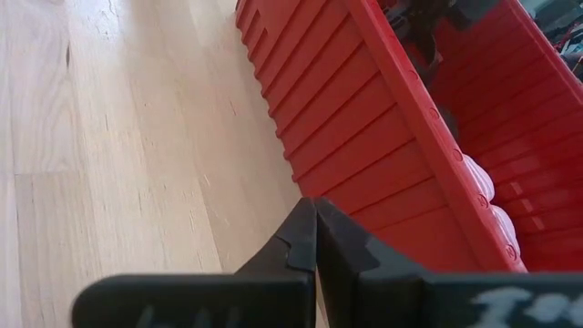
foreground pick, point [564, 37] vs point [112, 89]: point [112, 89]
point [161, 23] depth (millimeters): 368
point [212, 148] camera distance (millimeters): 327
